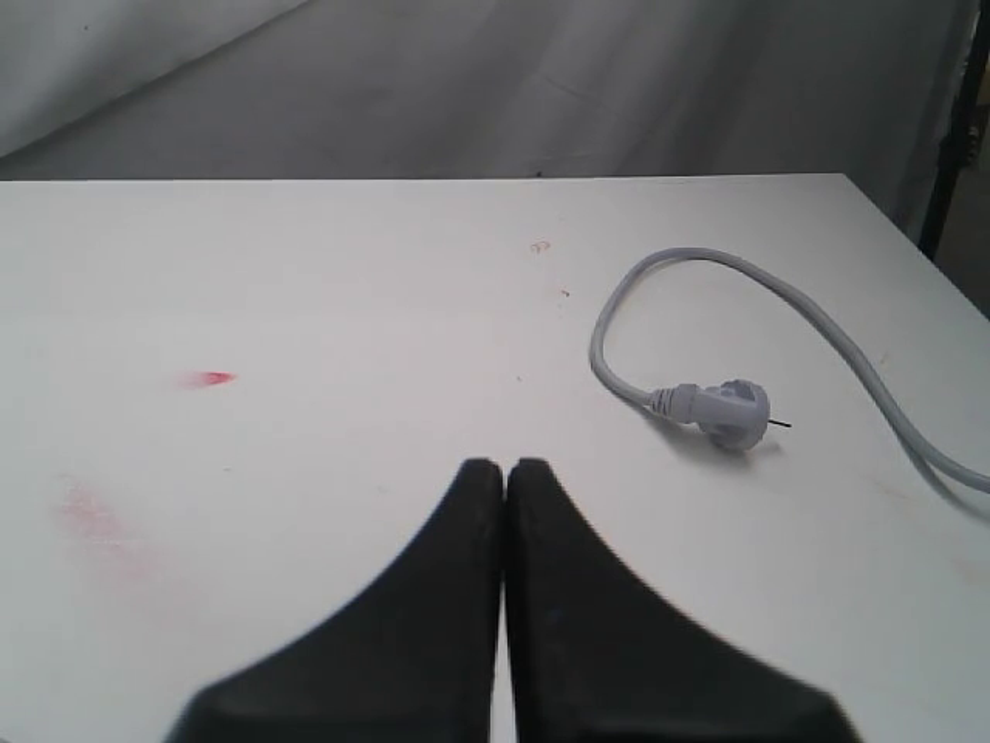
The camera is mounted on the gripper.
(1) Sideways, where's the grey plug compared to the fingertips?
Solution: right: 11.1cm
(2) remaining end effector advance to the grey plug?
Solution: 22.1cm
